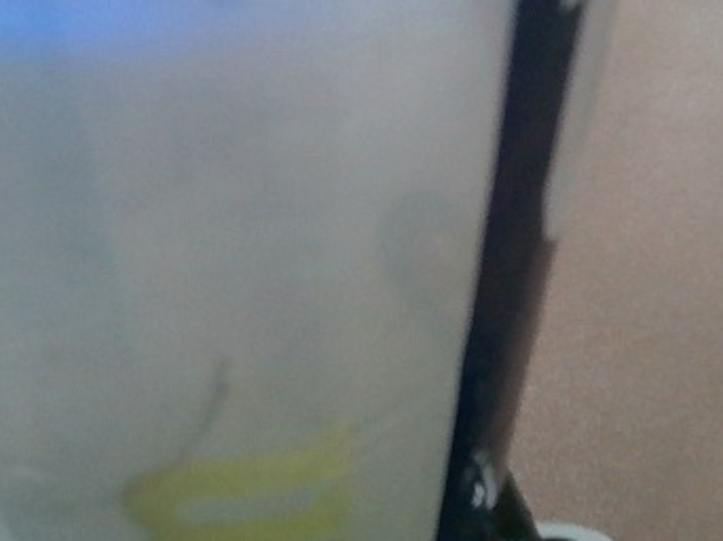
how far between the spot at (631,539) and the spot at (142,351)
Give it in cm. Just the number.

18.6

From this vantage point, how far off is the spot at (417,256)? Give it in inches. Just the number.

2.8

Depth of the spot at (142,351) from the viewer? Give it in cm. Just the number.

7.0

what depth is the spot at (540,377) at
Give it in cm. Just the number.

25.8

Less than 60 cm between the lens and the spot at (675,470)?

yep

